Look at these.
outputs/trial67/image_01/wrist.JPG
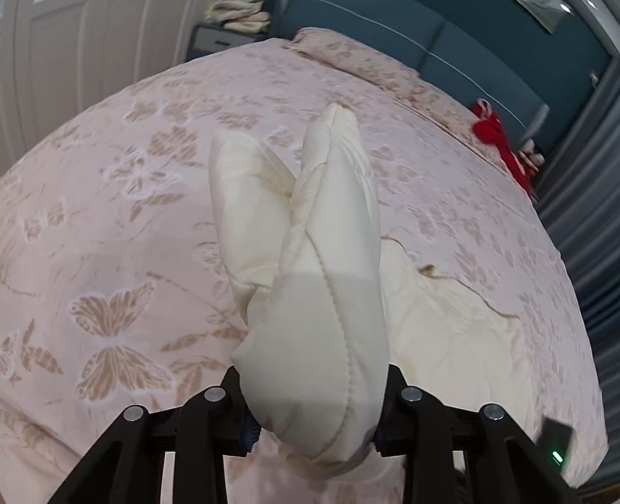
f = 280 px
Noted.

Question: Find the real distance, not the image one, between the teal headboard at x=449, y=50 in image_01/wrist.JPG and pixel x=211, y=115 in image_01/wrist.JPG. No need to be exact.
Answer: ~64 in

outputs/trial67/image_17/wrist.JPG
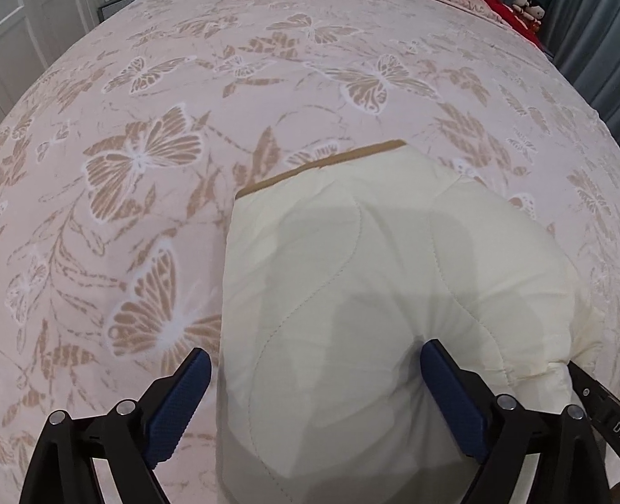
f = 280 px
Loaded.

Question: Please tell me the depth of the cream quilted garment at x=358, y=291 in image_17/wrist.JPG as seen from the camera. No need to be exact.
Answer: Roughly 5 in.

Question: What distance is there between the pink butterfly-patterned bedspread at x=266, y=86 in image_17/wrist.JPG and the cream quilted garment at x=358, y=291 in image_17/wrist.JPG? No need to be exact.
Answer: They're about 10 in apart.

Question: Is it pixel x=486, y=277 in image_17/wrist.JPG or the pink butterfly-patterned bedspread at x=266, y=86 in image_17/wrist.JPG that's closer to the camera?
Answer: Pixel x=486, y=277 in image_17/wrist.JPG is closer.

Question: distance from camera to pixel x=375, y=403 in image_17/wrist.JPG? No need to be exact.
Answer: Somewhere near 4 in.

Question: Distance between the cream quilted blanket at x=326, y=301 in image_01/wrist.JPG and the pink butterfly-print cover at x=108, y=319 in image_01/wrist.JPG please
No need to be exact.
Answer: I'd say 10 in.

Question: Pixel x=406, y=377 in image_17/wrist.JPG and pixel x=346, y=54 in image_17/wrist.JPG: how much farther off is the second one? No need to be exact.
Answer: Estimated 8 in.

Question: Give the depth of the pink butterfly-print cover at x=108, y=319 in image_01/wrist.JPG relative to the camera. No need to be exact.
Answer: I'd estimate 9 in.

